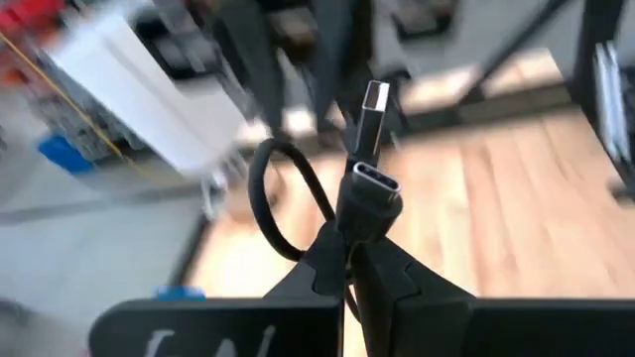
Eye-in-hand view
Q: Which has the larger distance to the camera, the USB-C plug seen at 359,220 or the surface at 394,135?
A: the surface at 394,135
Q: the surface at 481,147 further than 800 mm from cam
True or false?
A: false
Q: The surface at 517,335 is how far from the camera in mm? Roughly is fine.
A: 37 mm
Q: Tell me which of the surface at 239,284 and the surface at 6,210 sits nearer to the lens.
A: the surface at 239,284
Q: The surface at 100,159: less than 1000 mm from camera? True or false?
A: false
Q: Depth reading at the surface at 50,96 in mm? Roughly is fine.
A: 2848 mm
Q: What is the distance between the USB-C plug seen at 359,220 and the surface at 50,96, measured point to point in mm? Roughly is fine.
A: 3759 mm
